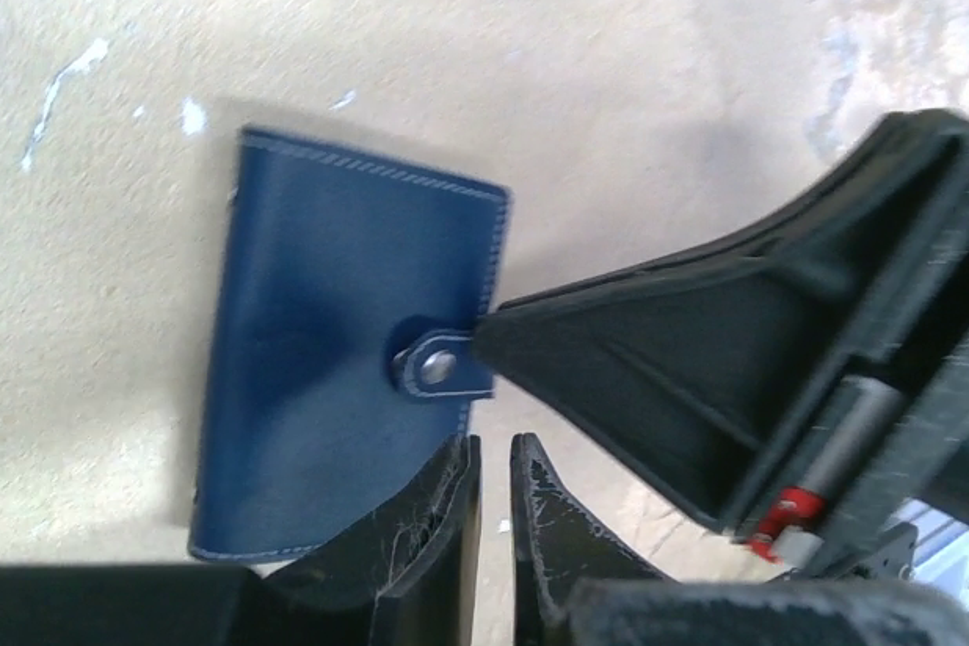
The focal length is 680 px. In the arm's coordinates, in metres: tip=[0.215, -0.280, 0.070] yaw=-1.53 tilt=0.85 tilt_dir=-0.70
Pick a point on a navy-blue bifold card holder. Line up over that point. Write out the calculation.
Navy-blue bifold card holder: at (347, 377)
Spot straight below the gripper: (398, 395)
Error right in the picture ≈ -0.013 m
Error up in the picture ≈ 0.007 m
Picture right, in the arm's axes = (cos(yaw), sin(yaw)) = (cos(-1.53), sin(-1.53)) = (0.041, -0.999)
Picture up, in the arm's axes = (-sin(yaw), cos(yaw)) = (0.999, 0.041)
Move = error right × picture right + error up × picture up = -0.013 × (0.041, -0.999) + 0.007 × (0.999, 0.041) = (0.006, 0.013) m
New position = tip + move = (0.215, -0.280) + (0.006, 0.013) = (0.221, -0.267) m
Distance to move = √(0.006² + 0.013²) = 0.014 m
Lined up before the move (within 0.02 m)? 0.014 < 0.02, so yes
